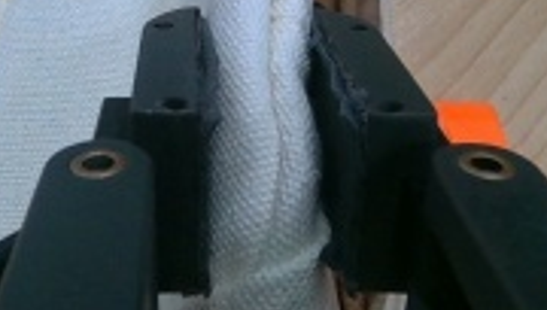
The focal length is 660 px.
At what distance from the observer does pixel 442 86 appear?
213mm

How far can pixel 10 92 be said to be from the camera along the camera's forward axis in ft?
0.561

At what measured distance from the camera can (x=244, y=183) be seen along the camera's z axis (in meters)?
0.095

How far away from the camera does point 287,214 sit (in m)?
0.095

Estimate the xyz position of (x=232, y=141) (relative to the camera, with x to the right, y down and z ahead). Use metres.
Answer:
(-0.006, -0.002, 0.098)

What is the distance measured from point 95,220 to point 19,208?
0.337 feet

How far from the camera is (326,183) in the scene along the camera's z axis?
0.098 meters

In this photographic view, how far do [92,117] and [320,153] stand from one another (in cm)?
9.0

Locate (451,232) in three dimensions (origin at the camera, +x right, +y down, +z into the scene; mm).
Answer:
(18, 8, 73)

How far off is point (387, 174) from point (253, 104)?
0.023 metres

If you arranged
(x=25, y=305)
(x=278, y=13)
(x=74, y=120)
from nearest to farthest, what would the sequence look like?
(x=25, y=305) → (x=278, y=13) → (x=74, y=120)

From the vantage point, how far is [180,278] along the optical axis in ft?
0.283

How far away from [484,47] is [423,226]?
0.518 feet

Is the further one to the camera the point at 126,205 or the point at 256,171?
the point at 256,171

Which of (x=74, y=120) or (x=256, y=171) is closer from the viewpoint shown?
(x=256, y=171)

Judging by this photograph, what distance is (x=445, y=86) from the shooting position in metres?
0.213

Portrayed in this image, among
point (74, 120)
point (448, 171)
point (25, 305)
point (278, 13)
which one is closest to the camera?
point (25, 305)

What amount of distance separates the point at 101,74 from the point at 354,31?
93 millimetres

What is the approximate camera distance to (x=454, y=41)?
0.731 feet

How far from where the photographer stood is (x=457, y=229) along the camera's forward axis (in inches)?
2.82

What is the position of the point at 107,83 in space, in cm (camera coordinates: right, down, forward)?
(-4.5, -1.9, 17.5)

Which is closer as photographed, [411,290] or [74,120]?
[411,290]
